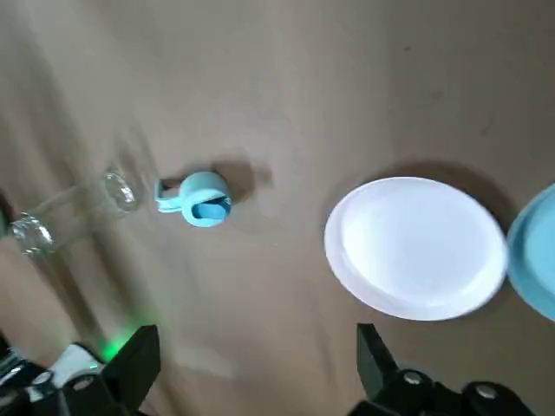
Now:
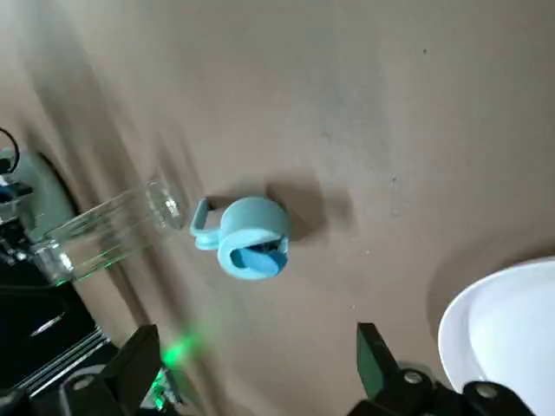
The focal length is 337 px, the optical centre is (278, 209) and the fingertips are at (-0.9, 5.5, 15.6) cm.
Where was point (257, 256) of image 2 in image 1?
[211, 207]
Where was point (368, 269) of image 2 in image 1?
[284, 213]
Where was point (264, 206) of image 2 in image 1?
[212, 176]
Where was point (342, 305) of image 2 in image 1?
[268, 243]
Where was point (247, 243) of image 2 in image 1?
[203, 199]
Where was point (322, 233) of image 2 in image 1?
[252, 195]
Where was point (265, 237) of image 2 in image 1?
[216, 194]
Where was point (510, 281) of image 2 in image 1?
[368, 194]
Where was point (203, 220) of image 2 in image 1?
[161, 195]
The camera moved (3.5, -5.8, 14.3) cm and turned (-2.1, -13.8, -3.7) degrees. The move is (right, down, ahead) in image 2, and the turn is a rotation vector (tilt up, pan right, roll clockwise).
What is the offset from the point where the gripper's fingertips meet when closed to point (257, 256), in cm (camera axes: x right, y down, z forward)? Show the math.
Same point in image 1: (211, 207)
Lens distortion: small
Corrected for the turn = (211, 207) rotated by (2.1, 13.8, 3.7) degrees = (294, 193)
Shift in y = 193 - 256 = -63 px
Pixels from centre = 193 - 209 = -16 px
Depth = (focal length * move down - pixels from centre * move ahead) / shift = (337 * (-5.8) - (-16) * 14.3) / (-63) = (-1954.6 - (-228.8)) / (-63) = -1725.8 / (-63) = 27.4 cm
Right of the camera = (x - centre x) * depth / focal length = (257 - 278) * 27.4 / 337 = -1.7 cm
Down from the camera = (y - centre y) * depth / focal length = (256 - 209) * 27.4 / 337 = 3.8 cm
Offset = (right, down, depth) - fingertips = (-1.7, 3.8, 27.4) - (-0.9, 5.5, 15.6) = (-0.8, -1.7, 11.8) cm
If I closed now, would that point be between the fingertips? no
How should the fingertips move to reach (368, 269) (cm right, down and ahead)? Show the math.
Same point in image 1: (284, 213)
Lens distortion: small
Corrected for the turn = (284, 213) rotated by (2.1, 13.8, 3.7) degrees = (367, 204)
Shift in y = 204 - 269 = -65 px
Pixels from centre = 204 - 209 = -5 px
Depth = (focal length * move down - pixels from centre * move ahead) / shift = (337 * (-5.8) - (-5) * 14.3) / (-65) = (-1954.6 - (-71.5)) / (-65) = -1883.1 / (-65) = 29.0 cm
Right of the camera = (x - centre x) * depth / focal length = (368 - 278) * 29.0 / 337 = 7.7 cm
Down from the camera = (y - centre y) * depth / focal length = (269 - 209) * 29.0 / 337 = 5.2 cm
Offset = (right, down, depth) - fingertips = (7.7, 5.2, 29.0) - (-0.9, 5.5, 15.6) = (8.6, -0.3, 13.4) cm
If I closed now, would that point be between the fingertips? no
